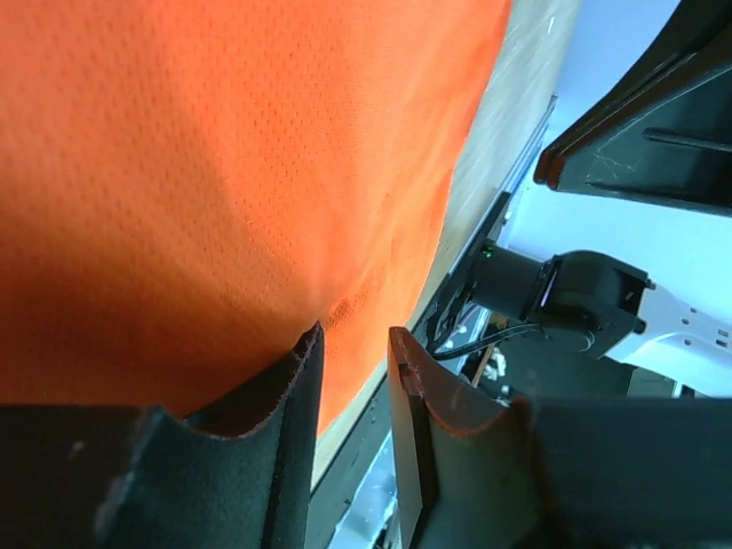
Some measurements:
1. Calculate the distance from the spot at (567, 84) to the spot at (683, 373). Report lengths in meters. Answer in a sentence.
In the real scene, the spot at (567, 84) and the spot at (683, 373) are separated by 0.391 m, point to point.
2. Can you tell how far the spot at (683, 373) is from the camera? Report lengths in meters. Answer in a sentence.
The spot at (683, 373) appears at a camera distance of 0.372 m.
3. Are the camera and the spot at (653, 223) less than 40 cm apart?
no
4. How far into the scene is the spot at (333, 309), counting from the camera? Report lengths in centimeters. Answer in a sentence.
Measured from the camera, the spot at (333, 309) is 16.1 cm away.
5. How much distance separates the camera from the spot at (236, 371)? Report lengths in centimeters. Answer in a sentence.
Looking through the camera, the spot at (236, 371) is about 12.4 cm away.
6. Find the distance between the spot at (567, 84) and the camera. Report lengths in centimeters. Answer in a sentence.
Seen from the camera, the spot at (567, 84) lies at a depth of 57.9 cm.
